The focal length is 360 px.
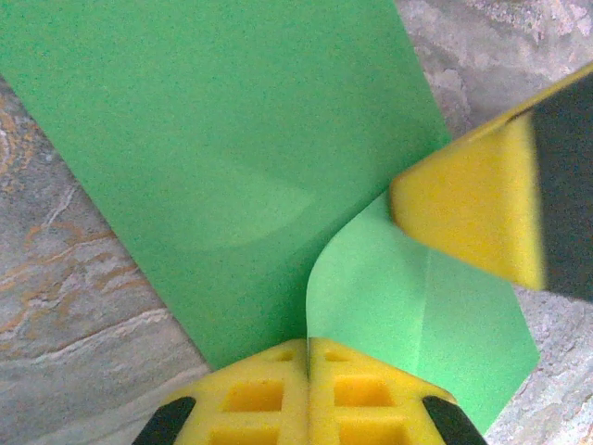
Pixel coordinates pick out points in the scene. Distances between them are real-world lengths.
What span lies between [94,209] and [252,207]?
0.03 meters

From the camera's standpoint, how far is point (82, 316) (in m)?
0.07

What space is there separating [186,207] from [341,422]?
5.3 cm

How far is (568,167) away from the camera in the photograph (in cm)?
6.6

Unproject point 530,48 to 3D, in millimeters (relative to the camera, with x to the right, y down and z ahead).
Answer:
(89, -68, 140)

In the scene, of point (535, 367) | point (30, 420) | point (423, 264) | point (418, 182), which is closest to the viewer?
point (30, 420)

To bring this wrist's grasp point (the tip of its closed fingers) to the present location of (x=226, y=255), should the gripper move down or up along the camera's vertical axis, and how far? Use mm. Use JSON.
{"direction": "up", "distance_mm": 27}

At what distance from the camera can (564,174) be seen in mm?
66

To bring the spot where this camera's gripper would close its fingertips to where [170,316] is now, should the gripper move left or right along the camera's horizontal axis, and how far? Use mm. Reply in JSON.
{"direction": "left", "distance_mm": 30}

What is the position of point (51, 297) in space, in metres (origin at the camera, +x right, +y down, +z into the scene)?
(-0.049, 0.014, 0.070)

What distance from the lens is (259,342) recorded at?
0.293 ft

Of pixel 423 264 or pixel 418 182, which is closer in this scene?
pixel 418 182

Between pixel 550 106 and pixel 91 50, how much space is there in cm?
8.9

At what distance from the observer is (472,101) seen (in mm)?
125

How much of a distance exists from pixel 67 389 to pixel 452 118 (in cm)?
12.8

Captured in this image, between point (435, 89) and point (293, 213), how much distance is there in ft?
0.21

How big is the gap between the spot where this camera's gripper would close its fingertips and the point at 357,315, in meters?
0.02

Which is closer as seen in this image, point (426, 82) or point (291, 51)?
point (291, 51)

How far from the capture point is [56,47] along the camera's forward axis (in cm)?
7.0

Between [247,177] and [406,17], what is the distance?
0.239ft

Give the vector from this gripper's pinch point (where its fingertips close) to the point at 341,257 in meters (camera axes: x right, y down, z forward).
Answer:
(0.009, -0.026, 0.005)

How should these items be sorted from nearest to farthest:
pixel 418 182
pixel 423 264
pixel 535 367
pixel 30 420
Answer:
pixel 30 420 < pixel 418 182 < pixel 423 264 < pixel 535 367

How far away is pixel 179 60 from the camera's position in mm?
81

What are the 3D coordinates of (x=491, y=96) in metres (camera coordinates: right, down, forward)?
(0.068, -0.045, 0.129)

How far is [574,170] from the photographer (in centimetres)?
6.5

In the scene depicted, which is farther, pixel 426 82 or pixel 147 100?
pixel 426 82

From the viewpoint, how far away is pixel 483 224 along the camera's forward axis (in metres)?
0.08
